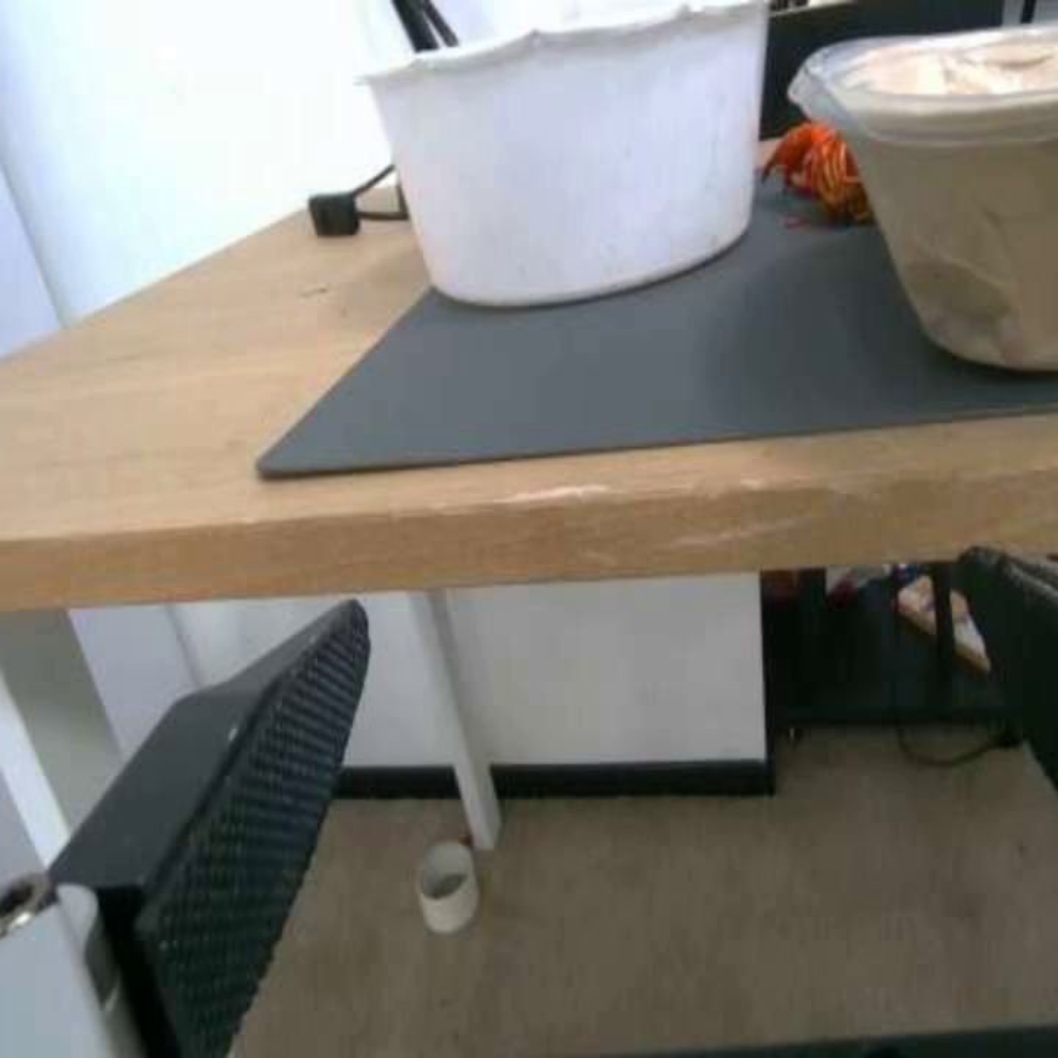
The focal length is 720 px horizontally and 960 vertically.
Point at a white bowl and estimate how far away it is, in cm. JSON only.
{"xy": [578, 149], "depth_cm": 30.6}
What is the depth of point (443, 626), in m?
1.041
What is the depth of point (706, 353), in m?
0.266
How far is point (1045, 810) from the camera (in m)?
1.020
